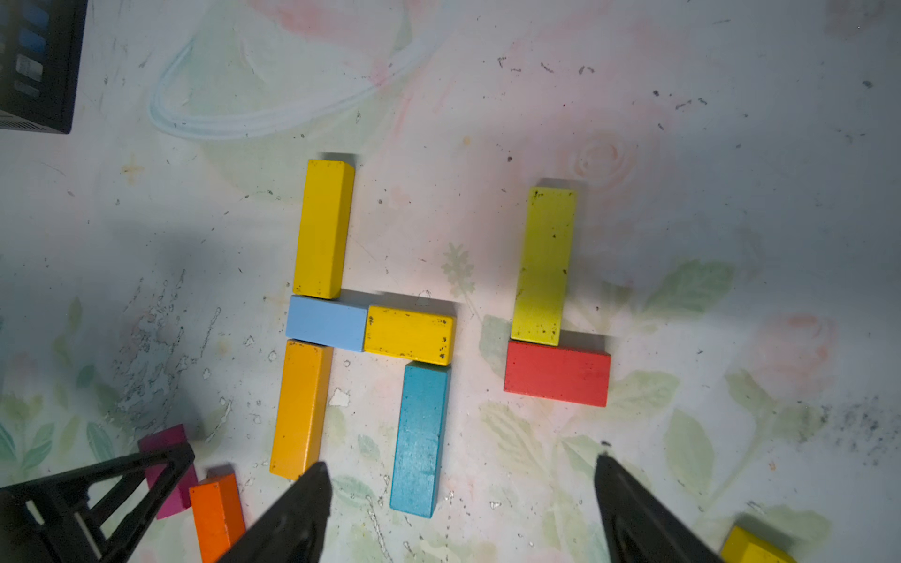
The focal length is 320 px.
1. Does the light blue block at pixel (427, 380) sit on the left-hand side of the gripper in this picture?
yes
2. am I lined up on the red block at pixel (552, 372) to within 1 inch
no
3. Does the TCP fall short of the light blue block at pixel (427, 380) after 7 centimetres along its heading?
yes
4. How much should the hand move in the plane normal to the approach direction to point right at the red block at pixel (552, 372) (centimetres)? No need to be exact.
6 to the right / 4 down
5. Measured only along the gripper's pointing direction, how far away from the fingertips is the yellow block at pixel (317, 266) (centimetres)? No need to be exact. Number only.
14
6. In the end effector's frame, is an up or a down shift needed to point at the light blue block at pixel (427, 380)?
down
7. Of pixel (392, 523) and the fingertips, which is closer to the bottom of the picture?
pixel (392, 523)
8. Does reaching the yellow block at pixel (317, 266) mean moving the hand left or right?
left
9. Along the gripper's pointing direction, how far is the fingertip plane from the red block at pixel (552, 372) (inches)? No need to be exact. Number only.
3
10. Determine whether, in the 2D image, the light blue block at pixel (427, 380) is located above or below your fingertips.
above
